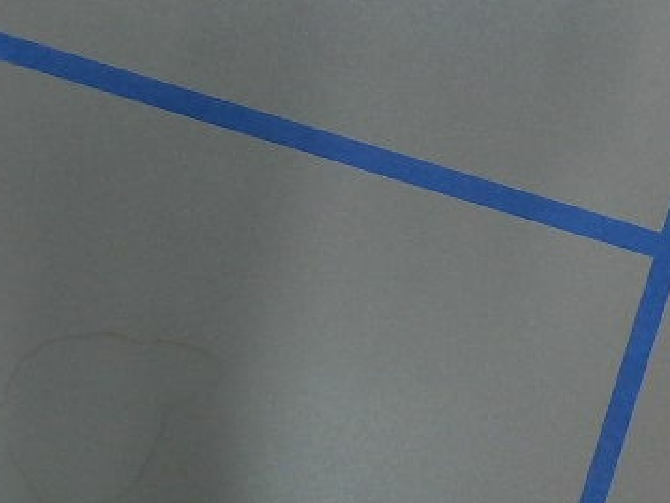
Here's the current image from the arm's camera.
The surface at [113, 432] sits 336 mm from the camera.
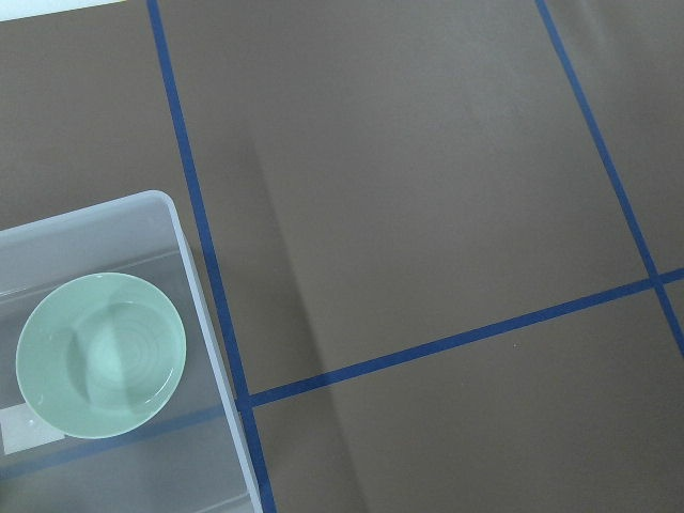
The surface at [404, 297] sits 442 mm from the camera.
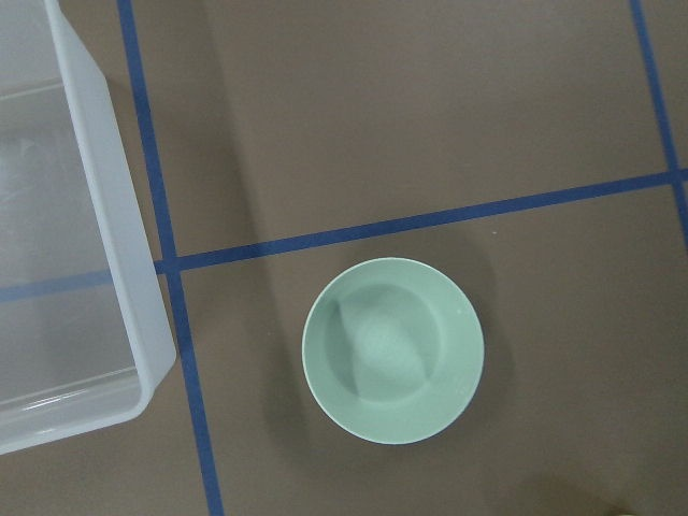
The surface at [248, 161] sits 372 mm from the camera.
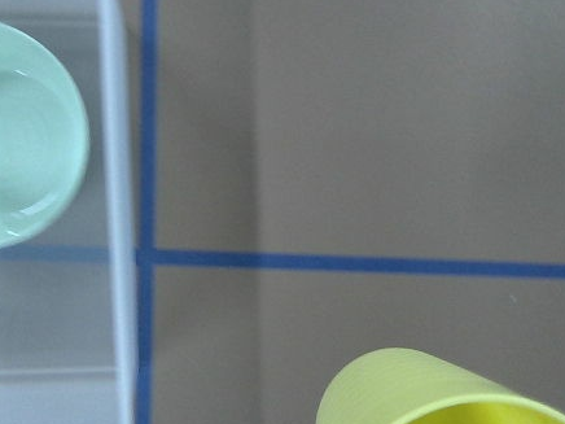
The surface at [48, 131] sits 352 mm from the camera.
